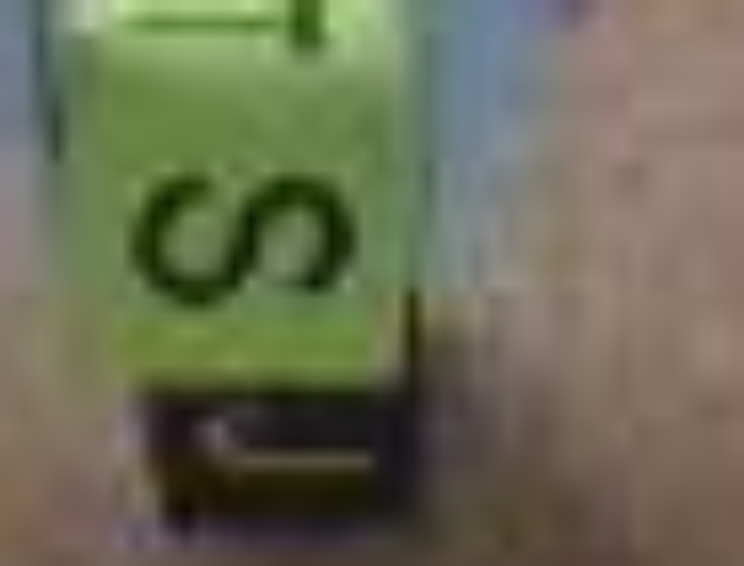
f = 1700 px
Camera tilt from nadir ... 41°
